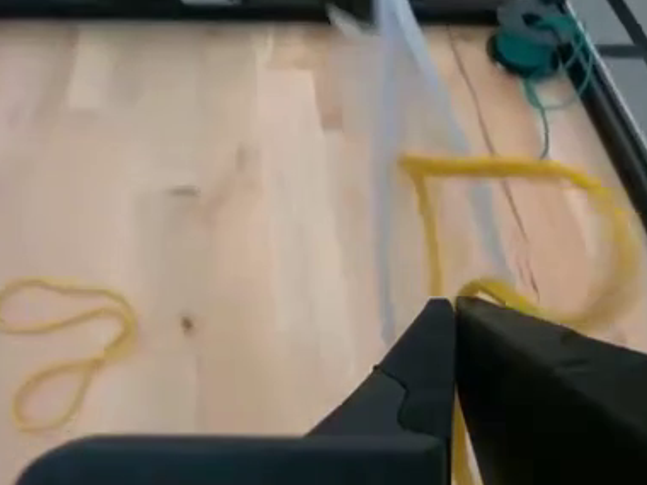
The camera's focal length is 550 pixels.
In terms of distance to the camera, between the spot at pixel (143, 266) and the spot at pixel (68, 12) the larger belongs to the spot at pixel (68, 12).
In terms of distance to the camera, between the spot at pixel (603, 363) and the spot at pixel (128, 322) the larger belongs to the spot at pixel (128, 322).
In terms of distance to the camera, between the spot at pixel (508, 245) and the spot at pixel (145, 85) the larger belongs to the spot at pixel (145, 85).
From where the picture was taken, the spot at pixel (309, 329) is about 0.332 m away.
